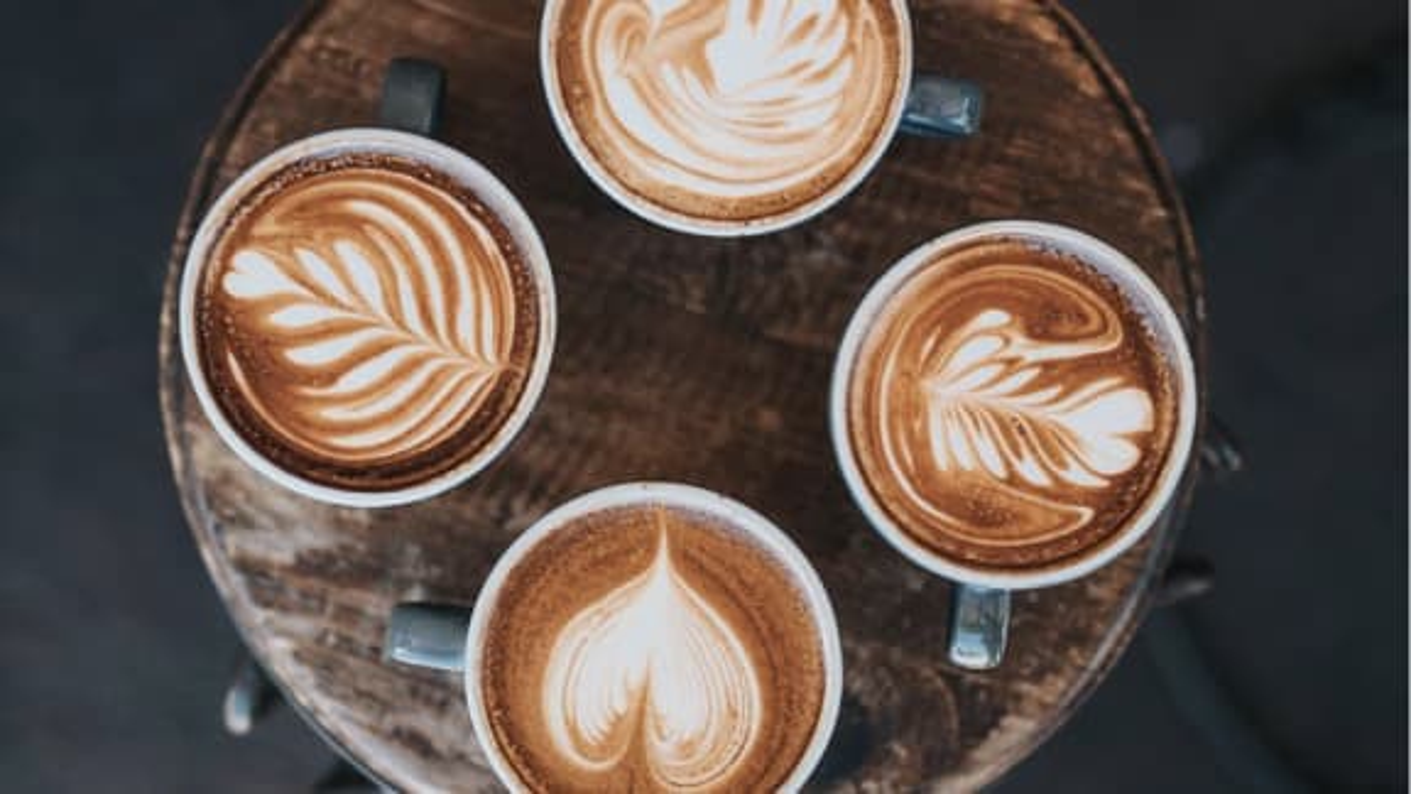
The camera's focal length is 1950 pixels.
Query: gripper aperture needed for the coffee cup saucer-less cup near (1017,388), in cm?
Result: 9.9 cm
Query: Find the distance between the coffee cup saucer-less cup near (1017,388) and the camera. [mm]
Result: 534 mm
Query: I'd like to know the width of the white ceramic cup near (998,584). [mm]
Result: 97 mm
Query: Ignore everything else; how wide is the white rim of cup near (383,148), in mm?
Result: 99 mm
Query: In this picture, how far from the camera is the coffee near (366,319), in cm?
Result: 52.1 cm
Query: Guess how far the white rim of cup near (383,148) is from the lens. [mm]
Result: 515 mm
